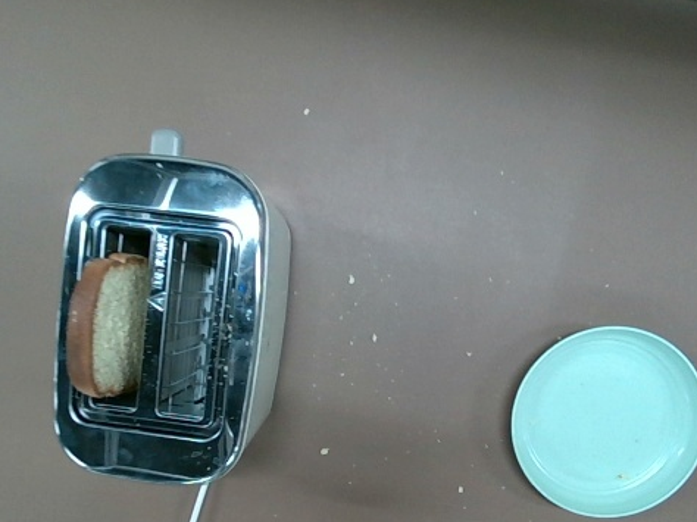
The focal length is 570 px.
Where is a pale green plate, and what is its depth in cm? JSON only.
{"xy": [608, 421], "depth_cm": 59.2}
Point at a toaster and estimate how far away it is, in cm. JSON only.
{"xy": [263, 280], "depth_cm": 42.5}
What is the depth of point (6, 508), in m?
0.642
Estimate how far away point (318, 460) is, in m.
0.619
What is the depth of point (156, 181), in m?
0.415
